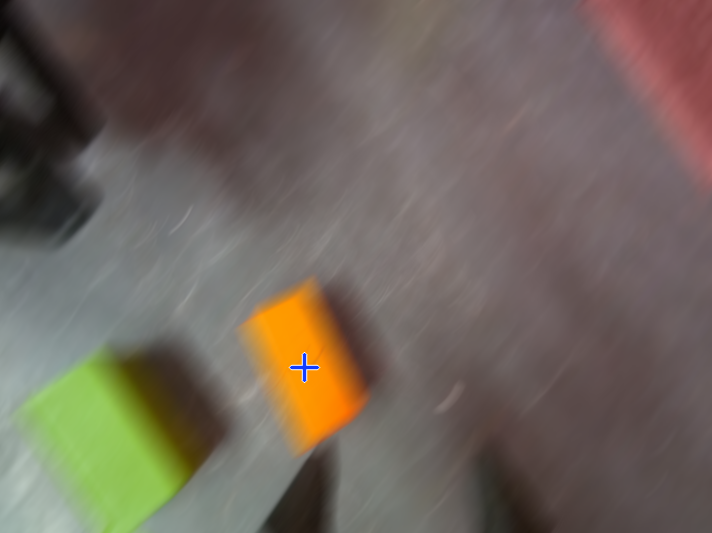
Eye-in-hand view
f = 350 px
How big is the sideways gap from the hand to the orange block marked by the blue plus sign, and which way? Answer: Left by 1.7 inches.
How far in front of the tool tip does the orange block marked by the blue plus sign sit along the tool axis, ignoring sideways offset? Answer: About 2.3 inches.
